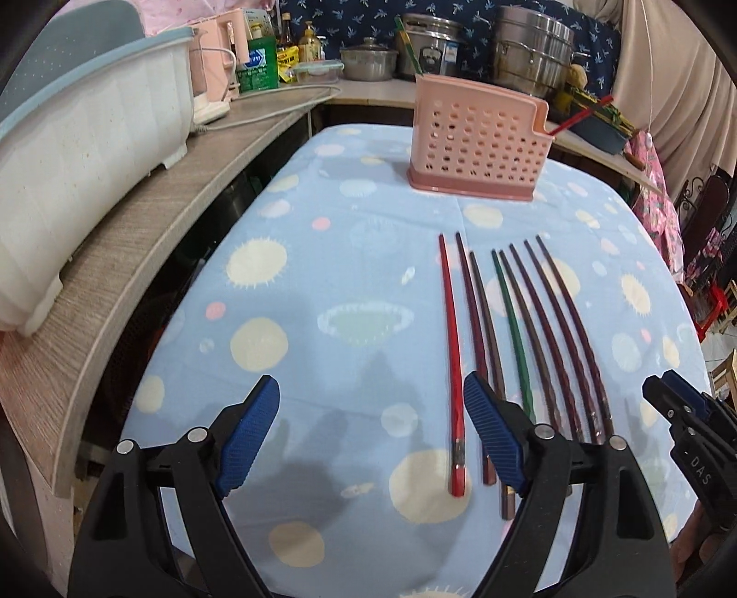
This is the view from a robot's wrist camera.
Is the pink perforated utensil holder near (479, 143) nearer than 50 centimetres to the camera or not? Return a boolean.

True

I'd like the distance from the camera to the spot at pixel (373, 151). Round it. Spell it out.

Forty-one centimetres.

How far apart are the wooden counter near (138, 239) and the pink perforated utensil holder near (479, 143) in real space, point to point? Round it. Spell it out.

Thirty-eight centimetres.

Looking at this photo, what's the depth of the wooden counter near (138, 239)? Round it. Spell it out.

Nineteen centimetres.

What's the camera's distance to the spot at pixel (383, 278)? Round it. Spell it out.

Twenty-five centimetres.

